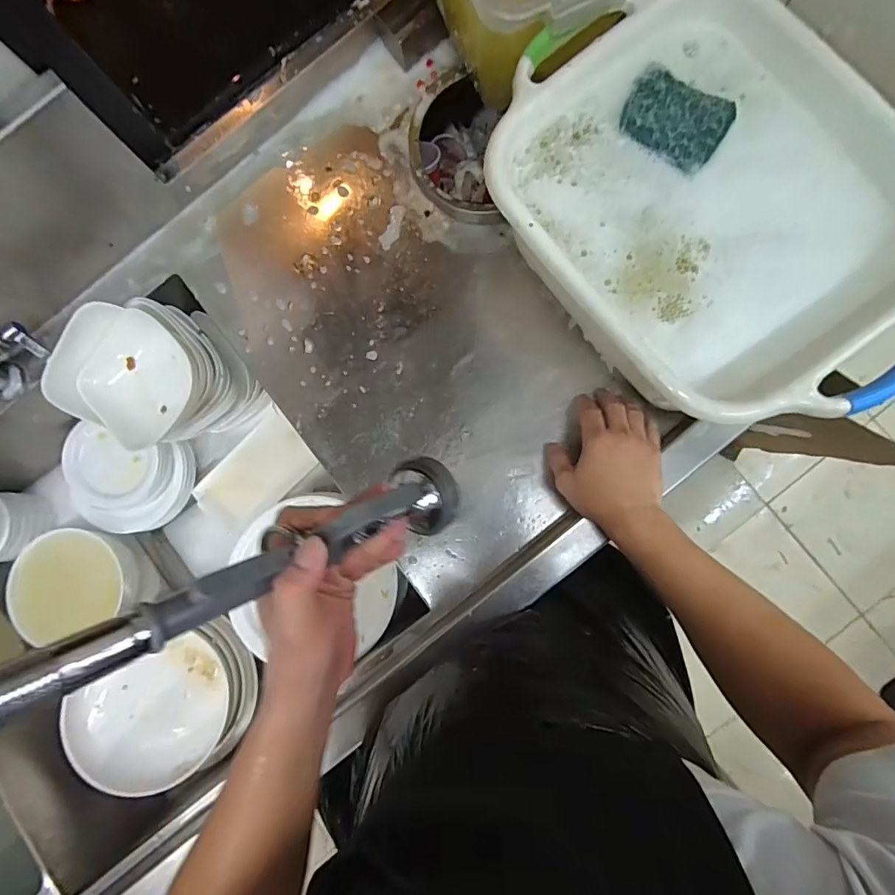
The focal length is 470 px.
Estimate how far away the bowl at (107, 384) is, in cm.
60.0
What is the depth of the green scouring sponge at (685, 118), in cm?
46.4
